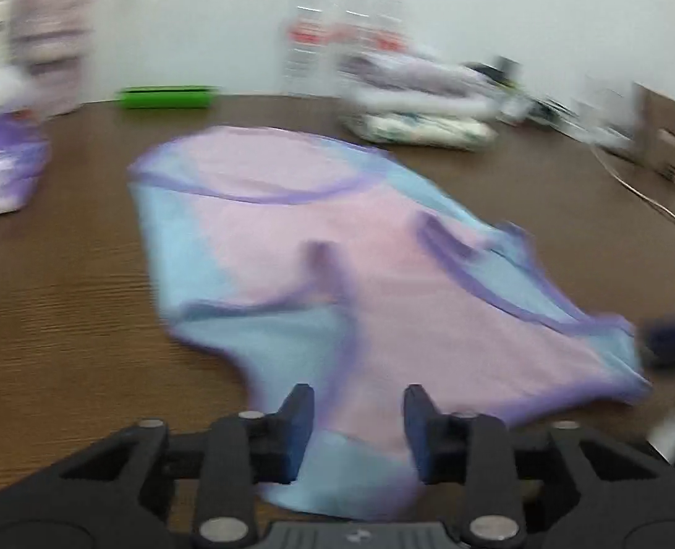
the spot at pixel <338, 299> camera distance - 0.292 meters
lens-to-spot at pixel <2, 379> distance - 0.200 meters
the spot at pixel <361, 35> z-depth - 0.775 meters
camera depth of the spot at pixel <143, 481> - 0.069 meters
